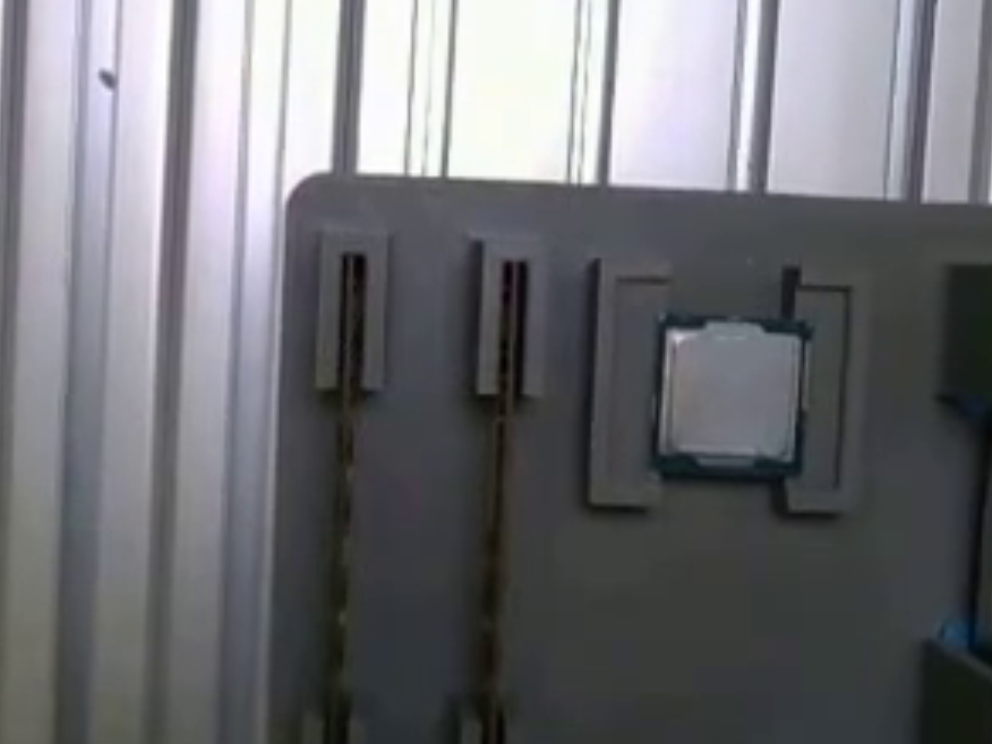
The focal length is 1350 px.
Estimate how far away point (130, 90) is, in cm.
31.7
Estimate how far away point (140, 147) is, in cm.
31.8
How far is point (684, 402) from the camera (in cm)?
31.0
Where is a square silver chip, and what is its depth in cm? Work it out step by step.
Pixel: (735, 368)
Edges: (726, 473), (735, 320)
Span in the image = √((735 - 726)² + (473 - 320)²) = 153 px
Physical span ≈ 3.6 cm
Depth = focal length · physical span / span in the image = 1350 · 3.6 / 153 = 31.8 cm
